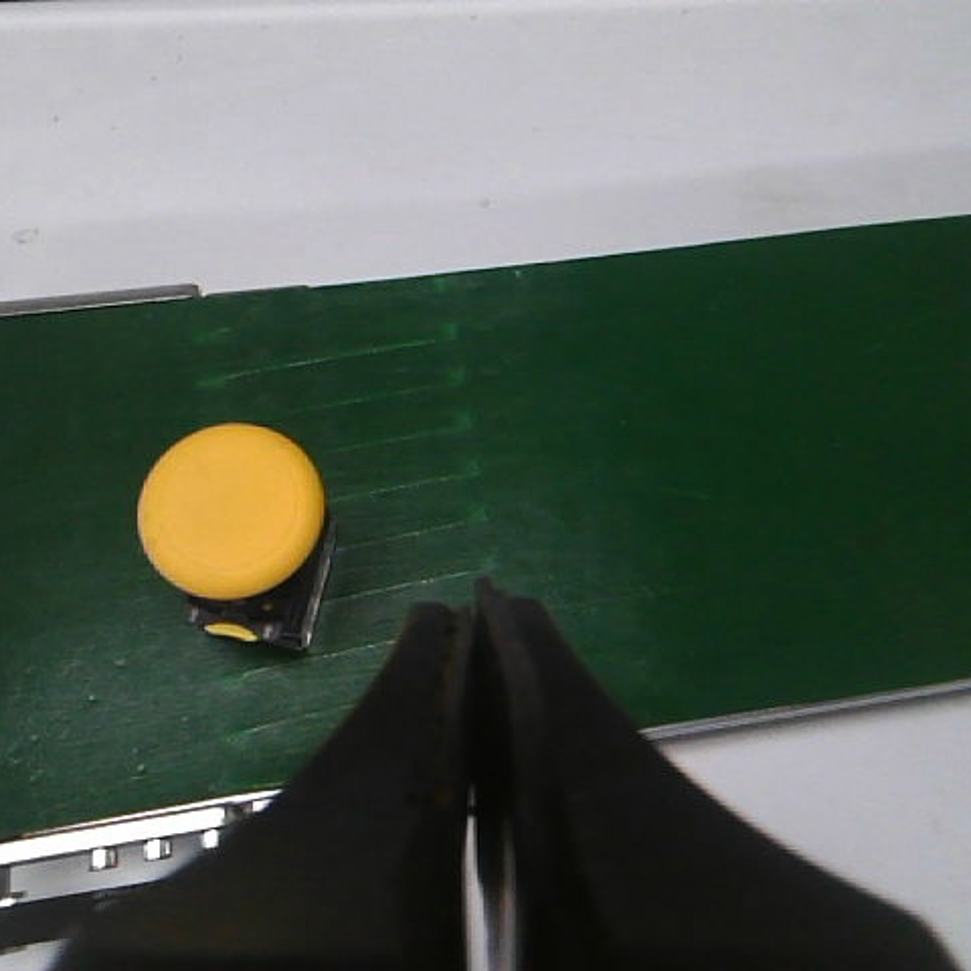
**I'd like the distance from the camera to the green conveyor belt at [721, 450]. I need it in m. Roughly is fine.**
0.30 m

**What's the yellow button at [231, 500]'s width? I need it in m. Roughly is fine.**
0.04 m

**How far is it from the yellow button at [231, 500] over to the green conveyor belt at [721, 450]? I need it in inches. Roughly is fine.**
6 in

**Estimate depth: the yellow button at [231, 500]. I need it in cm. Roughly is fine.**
24 cm

